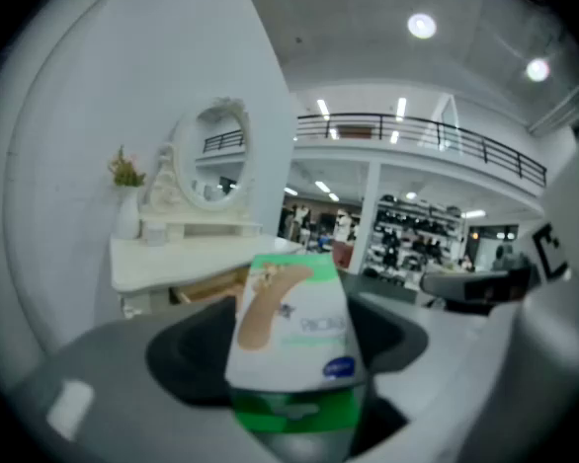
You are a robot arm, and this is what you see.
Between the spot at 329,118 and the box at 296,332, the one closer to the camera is the box at 296,332.
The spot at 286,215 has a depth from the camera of 5.36m.
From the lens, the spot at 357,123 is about 2.85m away.
